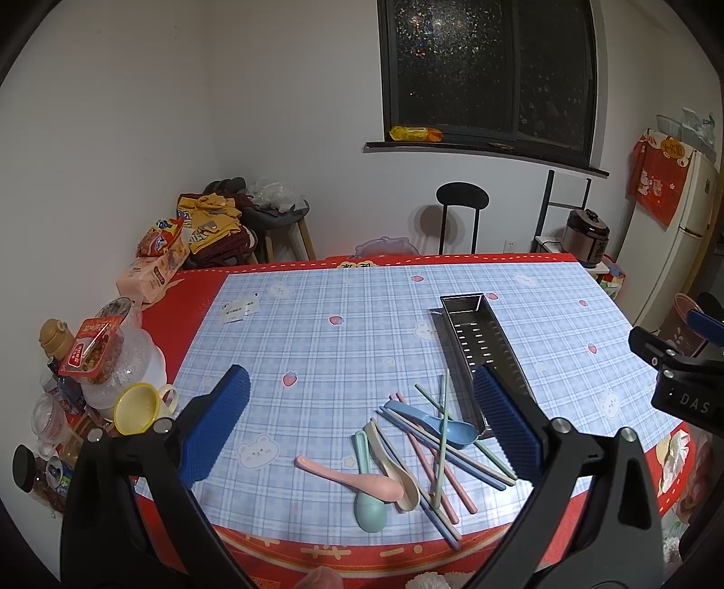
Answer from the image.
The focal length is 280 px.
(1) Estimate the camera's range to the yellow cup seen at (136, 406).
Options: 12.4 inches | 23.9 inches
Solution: 12.4 inches
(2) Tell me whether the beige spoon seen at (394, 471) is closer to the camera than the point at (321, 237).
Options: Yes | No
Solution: Yes
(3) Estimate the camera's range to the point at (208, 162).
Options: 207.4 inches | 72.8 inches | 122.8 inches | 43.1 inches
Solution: 43.1 inches
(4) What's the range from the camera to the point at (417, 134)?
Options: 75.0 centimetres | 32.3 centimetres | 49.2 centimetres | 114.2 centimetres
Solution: 114.2 centimetres
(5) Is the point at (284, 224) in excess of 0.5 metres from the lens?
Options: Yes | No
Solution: Yes
